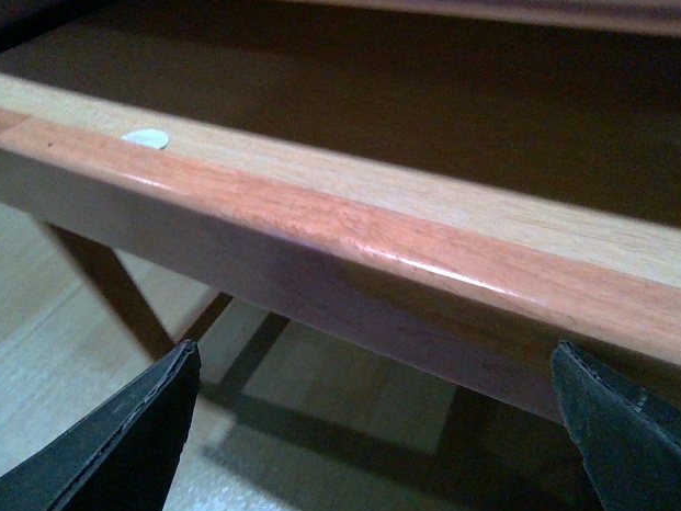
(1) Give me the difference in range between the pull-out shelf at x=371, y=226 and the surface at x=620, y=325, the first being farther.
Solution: 2.4 cm
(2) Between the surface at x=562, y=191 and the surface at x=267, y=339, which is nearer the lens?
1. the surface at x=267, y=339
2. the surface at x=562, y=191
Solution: 2.
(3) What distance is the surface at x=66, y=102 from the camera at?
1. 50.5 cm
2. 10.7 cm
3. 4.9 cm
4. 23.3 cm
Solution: 4.
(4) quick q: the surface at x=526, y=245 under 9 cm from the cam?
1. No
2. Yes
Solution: 1.
